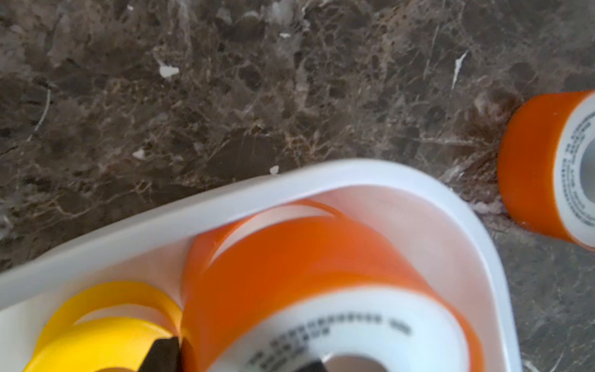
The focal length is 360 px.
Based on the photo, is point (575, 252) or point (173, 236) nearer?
point (173, 236)

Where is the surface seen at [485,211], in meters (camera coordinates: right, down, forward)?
(0.091, 0.011, 0.205)

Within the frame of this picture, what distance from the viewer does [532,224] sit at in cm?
20.5

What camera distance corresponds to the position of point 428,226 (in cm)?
11.1

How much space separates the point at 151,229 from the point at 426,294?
0.059m

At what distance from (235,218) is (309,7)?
0.105 meters

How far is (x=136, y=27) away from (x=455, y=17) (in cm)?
14.6

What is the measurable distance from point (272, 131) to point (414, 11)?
0.085m

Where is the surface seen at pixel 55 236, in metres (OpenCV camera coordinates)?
(-0.087, 0.017, 0.119)

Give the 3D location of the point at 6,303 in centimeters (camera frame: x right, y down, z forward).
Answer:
(-5.5, 2.1, 6.2)

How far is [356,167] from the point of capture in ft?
0.297

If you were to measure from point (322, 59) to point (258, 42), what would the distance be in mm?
29

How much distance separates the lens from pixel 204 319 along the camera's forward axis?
0.085 metres

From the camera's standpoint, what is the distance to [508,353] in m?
0.119

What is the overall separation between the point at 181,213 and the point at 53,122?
7.7 centimetres

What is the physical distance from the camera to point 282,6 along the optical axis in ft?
0.473

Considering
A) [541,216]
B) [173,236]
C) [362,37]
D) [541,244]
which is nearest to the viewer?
[173,236]

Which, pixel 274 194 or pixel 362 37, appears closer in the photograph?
pixel 274 194

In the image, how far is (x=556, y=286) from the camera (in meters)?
0.235

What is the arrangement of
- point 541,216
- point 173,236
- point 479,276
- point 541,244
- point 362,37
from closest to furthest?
point 173,236, point 479,276, point 362,37, point 541,216, point 541,244

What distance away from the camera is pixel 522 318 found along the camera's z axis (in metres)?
0.227

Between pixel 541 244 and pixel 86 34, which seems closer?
pixel 86 34

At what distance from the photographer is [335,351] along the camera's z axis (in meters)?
0.083
